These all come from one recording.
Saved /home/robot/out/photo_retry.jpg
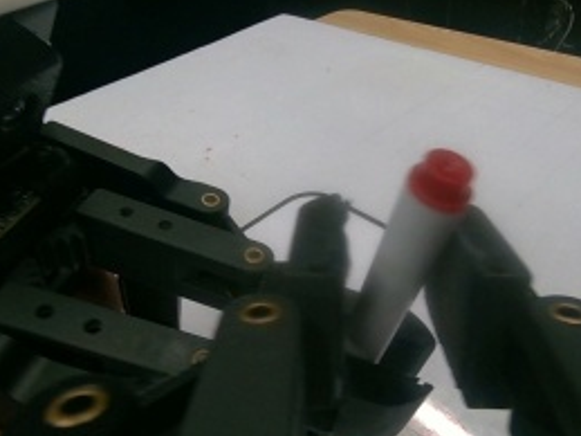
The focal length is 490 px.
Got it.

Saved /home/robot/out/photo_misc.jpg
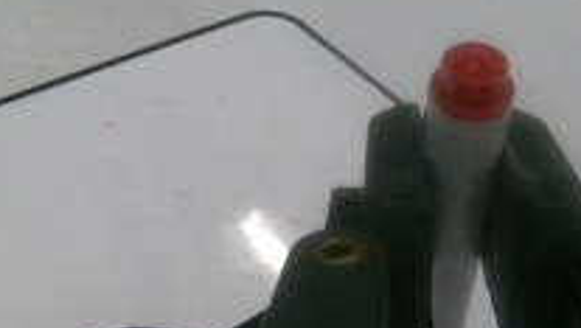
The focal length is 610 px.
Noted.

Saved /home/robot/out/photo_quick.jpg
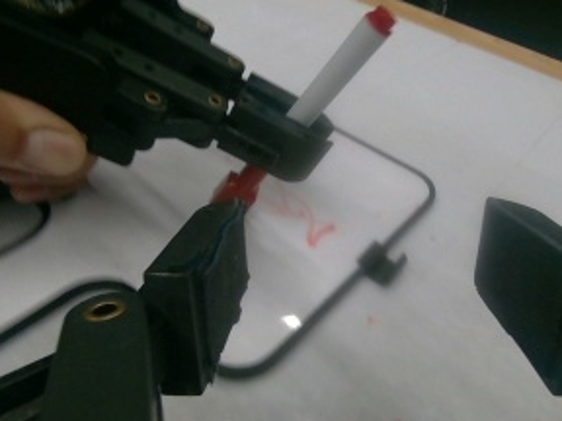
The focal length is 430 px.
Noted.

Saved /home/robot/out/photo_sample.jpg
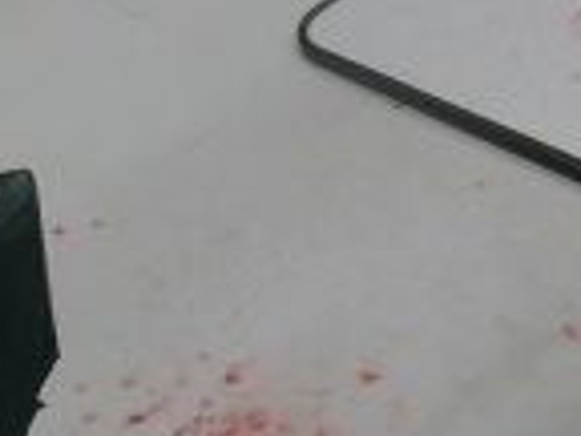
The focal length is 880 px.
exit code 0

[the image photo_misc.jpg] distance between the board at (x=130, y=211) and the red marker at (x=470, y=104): 143 millimetres
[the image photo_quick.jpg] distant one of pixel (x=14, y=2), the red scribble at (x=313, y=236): The red scribble at (x=313, y=236)
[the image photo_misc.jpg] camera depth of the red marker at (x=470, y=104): 79 millimetres
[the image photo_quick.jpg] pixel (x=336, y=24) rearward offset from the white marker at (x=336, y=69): 263 millimetres
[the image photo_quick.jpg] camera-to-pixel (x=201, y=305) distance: 76 millimetres
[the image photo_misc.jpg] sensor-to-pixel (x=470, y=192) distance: 87 millimetres
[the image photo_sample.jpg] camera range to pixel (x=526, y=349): 190 millimetres
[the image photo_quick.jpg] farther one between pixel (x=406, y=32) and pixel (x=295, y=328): Pixel (x=406, y=32)
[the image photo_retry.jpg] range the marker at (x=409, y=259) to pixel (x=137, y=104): 405 millimetres
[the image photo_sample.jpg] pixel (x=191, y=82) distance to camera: 297 millimetres
